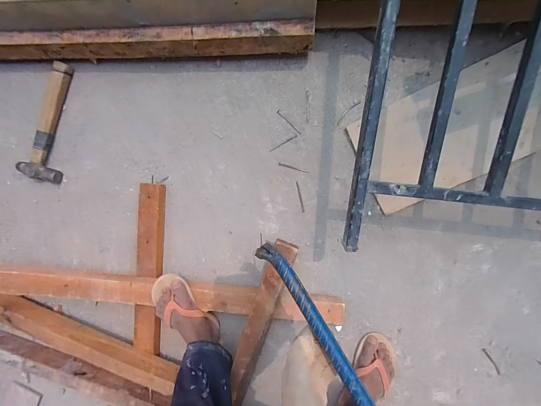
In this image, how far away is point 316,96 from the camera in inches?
25.96

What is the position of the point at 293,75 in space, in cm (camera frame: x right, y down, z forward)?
(5.6, -30.2, 65.7)

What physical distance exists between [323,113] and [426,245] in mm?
406

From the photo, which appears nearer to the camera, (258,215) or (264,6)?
(264,6)

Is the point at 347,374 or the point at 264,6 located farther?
the point at 264,6

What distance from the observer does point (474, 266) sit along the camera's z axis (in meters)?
0.666

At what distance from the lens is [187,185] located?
27.97 inches

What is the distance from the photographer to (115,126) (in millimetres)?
706

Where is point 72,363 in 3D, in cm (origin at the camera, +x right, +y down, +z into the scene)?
(-53.3, 43.0, 74.5)

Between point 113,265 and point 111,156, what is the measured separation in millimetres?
288

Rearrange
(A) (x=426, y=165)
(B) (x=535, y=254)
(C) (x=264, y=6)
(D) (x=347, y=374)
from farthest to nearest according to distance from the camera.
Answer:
(B) (x=535, y=254)
(C) (x=264, y=6)
(A) (x=426, y=165)
(D) (x=347, y=374)

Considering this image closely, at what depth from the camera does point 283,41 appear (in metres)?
0.591

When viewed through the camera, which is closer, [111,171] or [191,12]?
[191,12]

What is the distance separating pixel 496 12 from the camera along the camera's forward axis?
572 millimetres

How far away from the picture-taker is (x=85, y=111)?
70.8 cm

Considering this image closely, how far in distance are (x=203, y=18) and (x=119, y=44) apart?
21.2 cm

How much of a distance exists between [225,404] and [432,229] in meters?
0.600

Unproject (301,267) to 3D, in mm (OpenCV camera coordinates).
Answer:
(78, 163, 703)

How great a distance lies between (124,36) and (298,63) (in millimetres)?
391

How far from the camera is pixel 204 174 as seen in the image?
0.704 m

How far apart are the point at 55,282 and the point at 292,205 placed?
586mm

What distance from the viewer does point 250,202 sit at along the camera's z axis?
2.299ft

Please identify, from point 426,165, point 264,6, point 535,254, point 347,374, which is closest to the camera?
point 347,374
